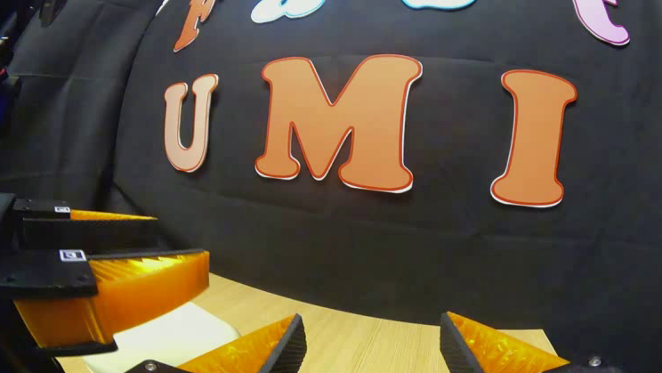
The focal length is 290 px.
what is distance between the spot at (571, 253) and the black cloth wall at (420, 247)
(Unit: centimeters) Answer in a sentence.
Measured point to point, the spot at (571, 253) and the black cloth wall at (420, 247) are 33.9 cm apart.
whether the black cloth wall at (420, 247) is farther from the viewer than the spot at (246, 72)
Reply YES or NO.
NO
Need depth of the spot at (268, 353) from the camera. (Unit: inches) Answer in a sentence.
From the viewpoint of this photo, the spot at (268, 353) is 4.0 in away.
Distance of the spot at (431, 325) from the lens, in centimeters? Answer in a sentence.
In camera coordinates, the spot at (431, 325) has a depth of 60.5 cm.
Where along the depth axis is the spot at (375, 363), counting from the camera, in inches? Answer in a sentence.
The distance from the camera to the spot at (375, 363) is 18.6 in.
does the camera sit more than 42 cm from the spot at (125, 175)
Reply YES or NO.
YES
